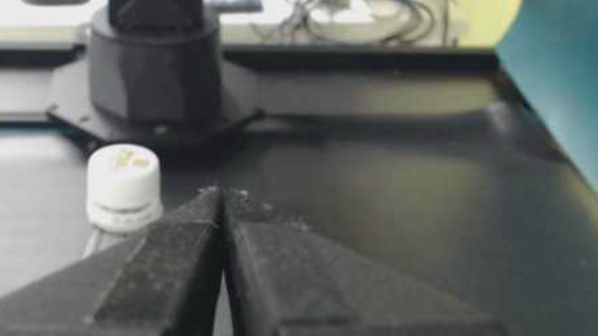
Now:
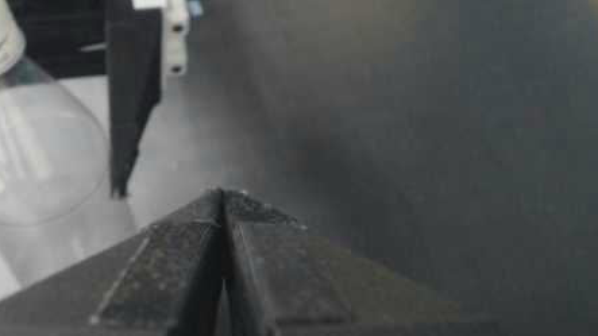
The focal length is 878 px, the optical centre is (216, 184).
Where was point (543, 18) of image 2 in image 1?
[584, 285]
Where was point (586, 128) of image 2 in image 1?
out of view
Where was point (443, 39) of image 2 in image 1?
[488, 288]
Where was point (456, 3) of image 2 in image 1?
[503, 257]
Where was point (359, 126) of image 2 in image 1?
out of view
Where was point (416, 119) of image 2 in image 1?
out of view
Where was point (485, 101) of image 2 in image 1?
out of view
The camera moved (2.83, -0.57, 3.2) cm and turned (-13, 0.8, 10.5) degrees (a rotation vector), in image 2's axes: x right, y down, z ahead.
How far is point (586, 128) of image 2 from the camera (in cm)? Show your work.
Match in image 1: out of view, so can't triangulate
Depth ≈ 50.5 cm
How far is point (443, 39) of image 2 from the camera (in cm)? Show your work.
Match in image 1: (488, 288)
Lens distortion: small
Without the rotation = (488, 288) rotated by (13, -0.8, -10.5) degrees = (472, 39)
Disparity in x = 472 - 443 = 29 px
Pixels from centre = 472 - 216 = 256 px
Depth = (focal length * move right - pixels from centre * move ahead) / disparity = (878 * 2.83 - 256 * 3.2) / 29 = (2484.74 - 819.2) / 29 = 1665.54 / 29 = 57.4 cm
